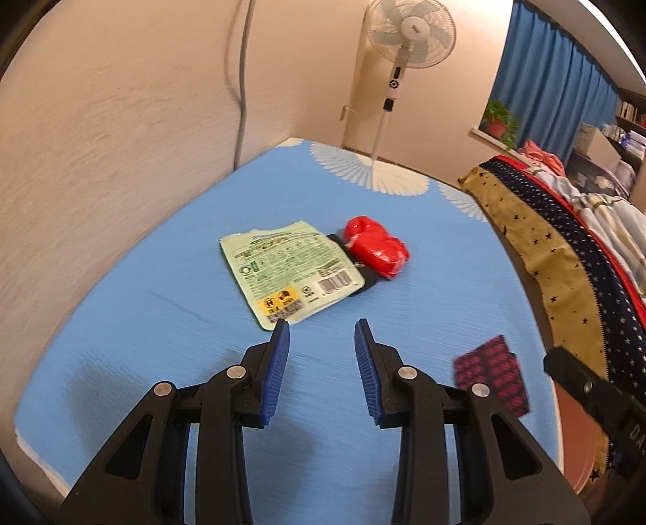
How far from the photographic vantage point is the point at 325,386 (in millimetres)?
155

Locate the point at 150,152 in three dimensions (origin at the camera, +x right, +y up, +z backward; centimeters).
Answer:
(-16.3, 10.5, -17.6)

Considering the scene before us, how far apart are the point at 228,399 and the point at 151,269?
18.0cm

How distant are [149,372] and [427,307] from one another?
0.248 meters

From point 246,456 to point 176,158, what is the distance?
275 millimetres

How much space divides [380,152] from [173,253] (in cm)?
147.2

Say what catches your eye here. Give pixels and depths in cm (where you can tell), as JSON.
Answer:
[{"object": "pale green snack pouch", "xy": [288, 270], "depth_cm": 21.9}, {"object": "crumpled red wrapper", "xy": [377, 246], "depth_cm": 24.5}, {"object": "wall", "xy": [101, 141]}, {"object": "blue table", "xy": [161, 315], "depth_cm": 16.2}, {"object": "black wrapper", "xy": [368, 277], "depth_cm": 22.8}]

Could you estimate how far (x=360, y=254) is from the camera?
0.791ft

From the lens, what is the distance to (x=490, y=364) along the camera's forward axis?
15.3 centimetres

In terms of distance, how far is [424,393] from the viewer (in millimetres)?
66

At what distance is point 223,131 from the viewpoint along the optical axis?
27.9 cm

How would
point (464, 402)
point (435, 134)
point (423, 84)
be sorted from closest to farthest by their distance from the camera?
1. point (464, 402)
2. point (423, 84)
3. point (435, 134)

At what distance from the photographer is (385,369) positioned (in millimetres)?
82

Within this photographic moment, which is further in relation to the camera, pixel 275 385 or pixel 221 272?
pixel 221 272

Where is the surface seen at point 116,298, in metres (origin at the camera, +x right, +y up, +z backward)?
(-0.175, -0.029, -0.155)

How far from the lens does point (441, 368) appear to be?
180 millimetres

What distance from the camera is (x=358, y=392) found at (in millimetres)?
156

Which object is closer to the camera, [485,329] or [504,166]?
[485,329]
